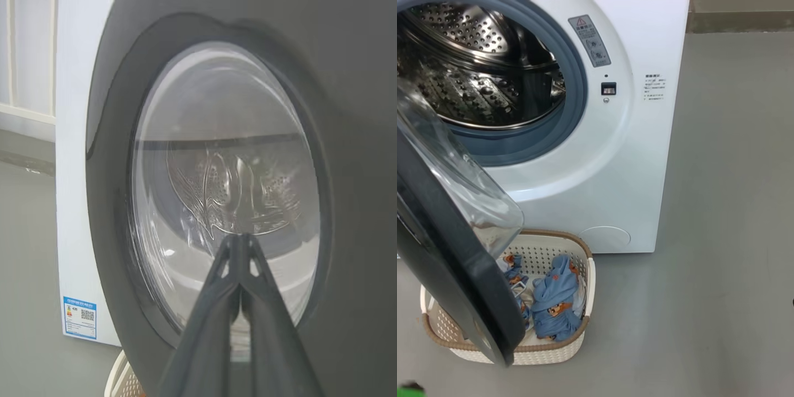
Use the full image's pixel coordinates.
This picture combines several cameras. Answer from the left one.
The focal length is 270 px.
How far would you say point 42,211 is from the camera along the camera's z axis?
3.364ft

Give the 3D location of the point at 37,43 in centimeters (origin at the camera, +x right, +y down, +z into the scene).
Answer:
(-59.4, -57.4, 108.1)

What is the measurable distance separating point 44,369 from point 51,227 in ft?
1.58

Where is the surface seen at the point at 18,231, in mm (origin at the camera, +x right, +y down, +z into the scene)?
(-539, 99, 917)

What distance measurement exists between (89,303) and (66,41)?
1.464ft

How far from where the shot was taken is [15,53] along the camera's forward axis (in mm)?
1115

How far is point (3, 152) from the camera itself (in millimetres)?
1242

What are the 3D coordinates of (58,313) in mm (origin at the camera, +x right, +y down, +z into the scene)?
(-314, 261, 679)

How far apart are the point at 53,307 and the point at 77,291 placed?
19.4 cm

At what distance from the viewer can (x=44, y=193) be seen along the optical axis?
1.13 meters

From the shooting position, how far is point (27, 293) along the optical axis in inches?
28.32

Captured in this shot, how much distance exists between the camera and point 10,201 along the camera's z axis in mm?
1041

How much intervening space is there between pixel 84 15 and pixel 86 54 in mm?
46

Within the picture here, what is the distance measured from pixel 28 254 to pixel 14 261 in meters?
0.04

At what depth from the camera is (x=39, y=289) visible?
2.409 feet

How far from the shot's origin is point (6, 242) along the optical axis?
86.8 cm

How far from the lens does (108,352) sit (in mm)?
612
